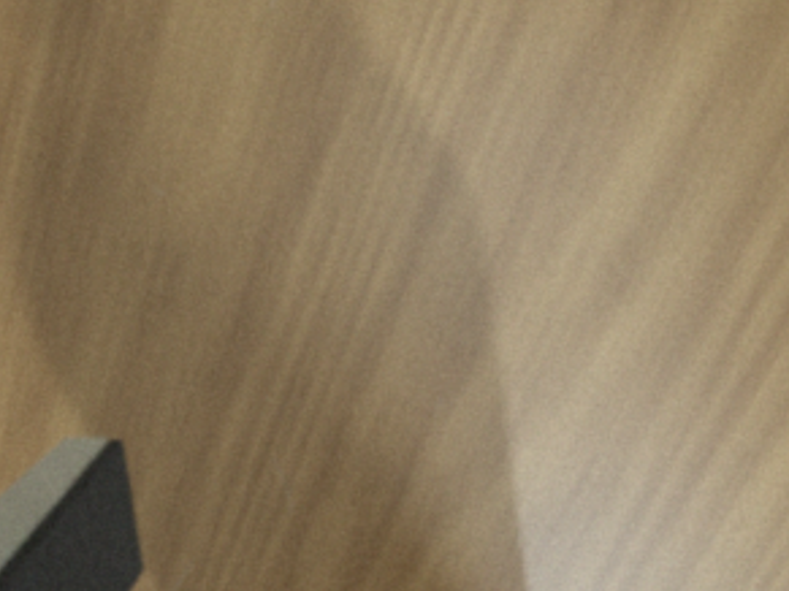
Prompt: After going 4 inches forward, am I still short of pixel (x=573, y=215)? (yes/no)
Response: no

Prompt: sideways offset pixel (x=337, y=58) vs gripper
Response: left: 1.0 inches

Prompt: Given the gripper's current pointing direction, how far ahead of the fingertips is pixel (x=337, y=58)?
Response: 2.2 inches

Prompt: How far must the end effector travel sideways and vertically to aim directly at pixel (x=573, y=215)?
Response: right: 0.5 inches and up: 0.6 inches

